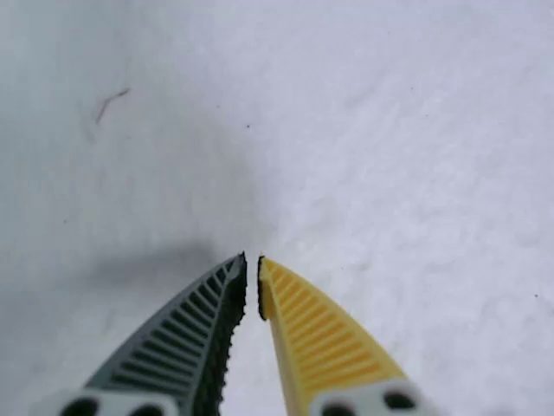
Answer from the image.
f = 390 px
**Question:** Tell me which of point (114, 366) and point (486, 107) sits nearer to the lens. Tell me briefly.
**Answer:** Point (114, 366) is in front.

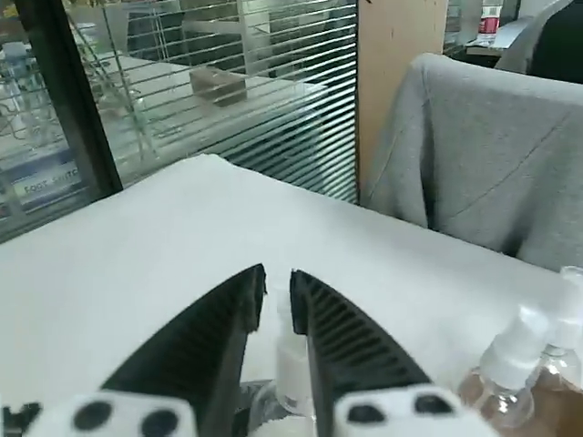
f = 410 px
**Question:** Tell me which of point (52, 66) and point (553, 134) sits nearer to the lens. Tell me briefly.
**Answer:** Point (553, 134) is in front.

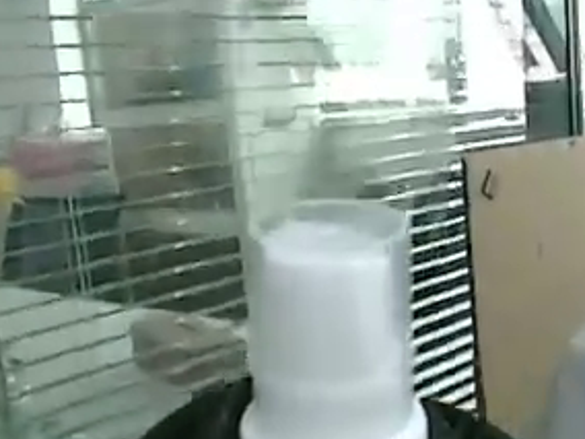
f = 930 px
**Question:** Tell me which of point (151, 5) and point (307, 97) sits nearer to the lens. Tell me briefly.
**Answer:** Point (151, 5) is in front.

